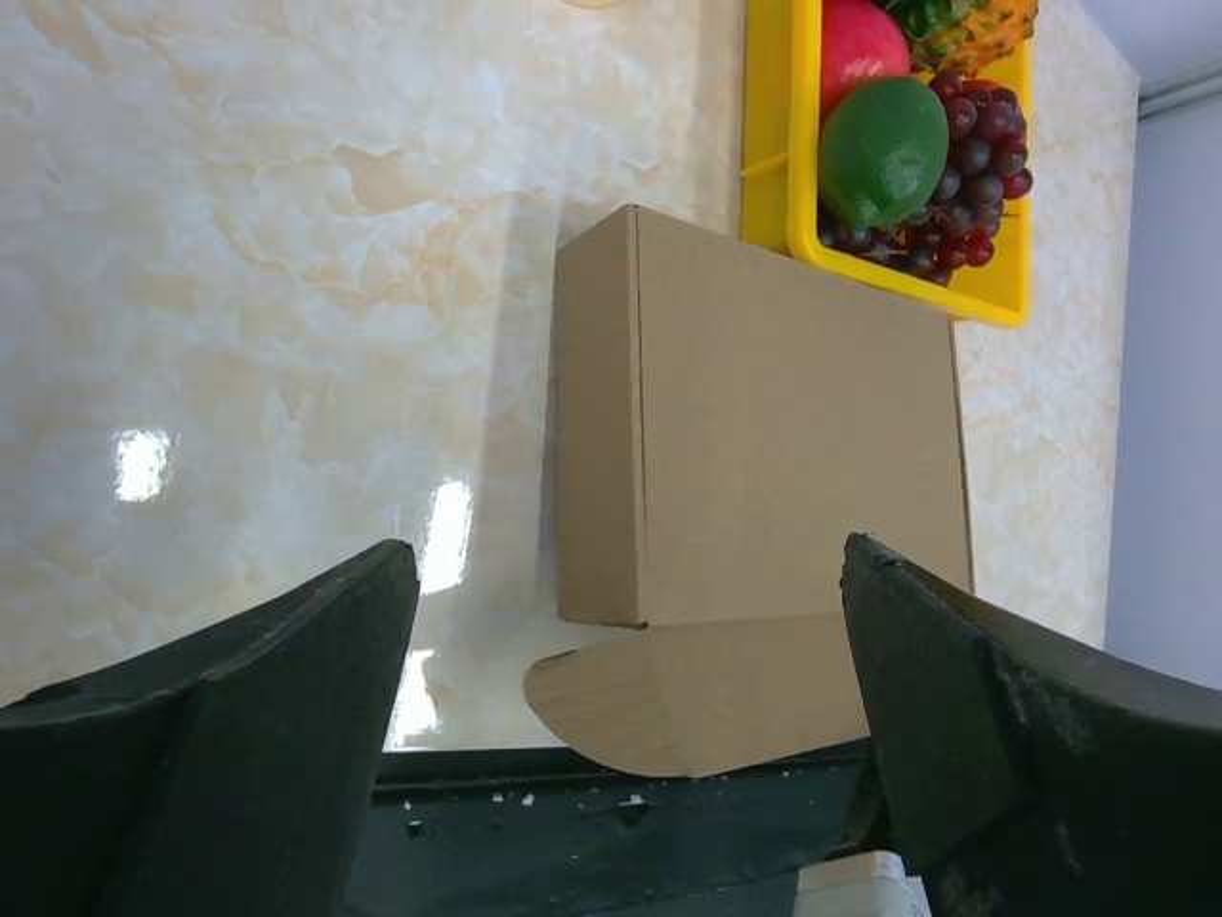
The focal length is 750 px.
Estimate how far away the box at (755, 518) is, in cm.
36.4
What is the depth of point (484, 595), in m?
0.35
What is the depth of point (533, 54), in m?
0.37
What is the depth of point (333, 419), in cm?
30.9
